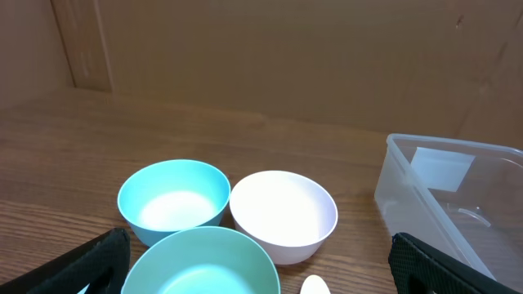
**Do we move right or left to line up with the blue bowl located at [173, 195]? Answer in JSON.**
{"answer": "left"}

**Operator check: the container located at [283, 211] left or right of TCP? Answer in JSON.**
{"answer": "right"}

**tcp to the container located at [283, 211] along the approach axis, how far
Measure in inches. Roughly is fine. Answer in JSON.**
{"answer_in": 8}

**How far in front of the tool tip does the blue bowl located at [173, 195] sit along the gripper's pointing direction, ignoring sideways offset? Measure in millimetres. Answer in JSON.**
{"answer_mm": 213}

